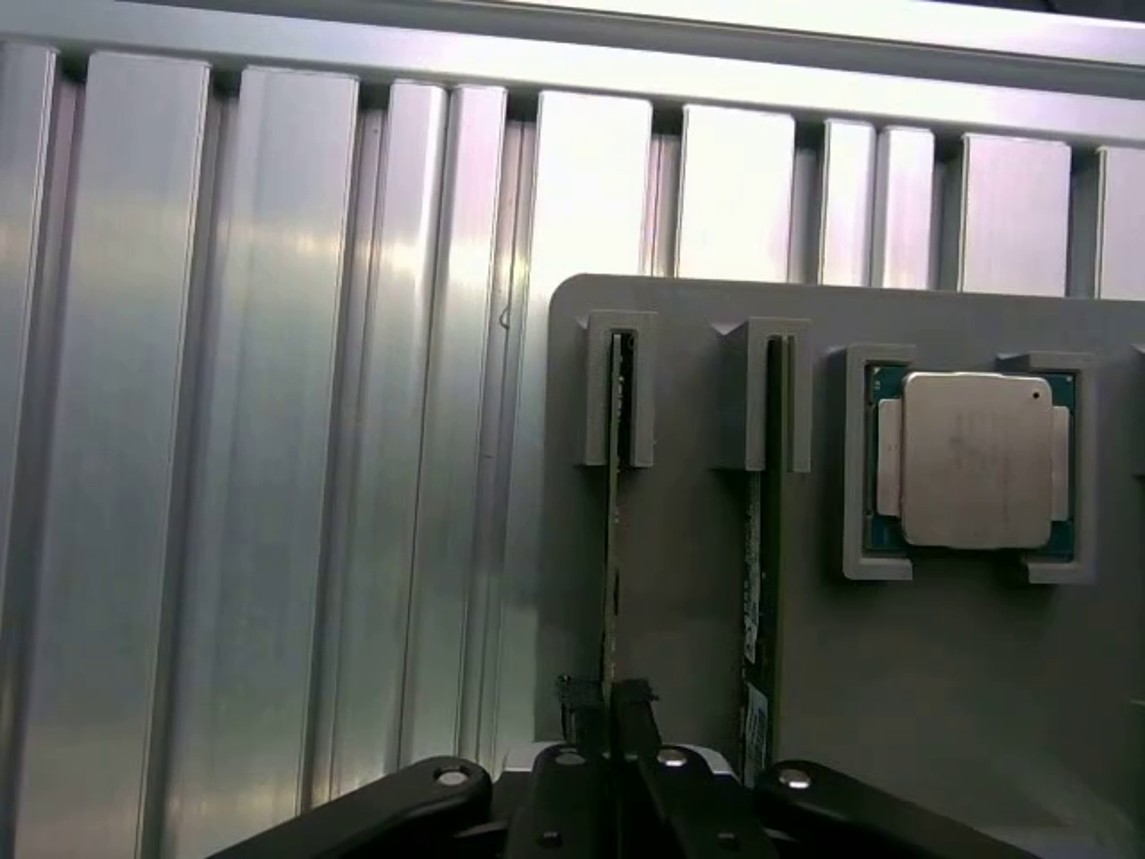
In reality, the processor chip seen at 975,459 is 0.052 metres wide.
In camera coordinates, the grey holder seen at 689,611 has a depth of 0.179 metres.
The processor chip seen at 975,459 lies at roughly 0.171 metres from the camera.
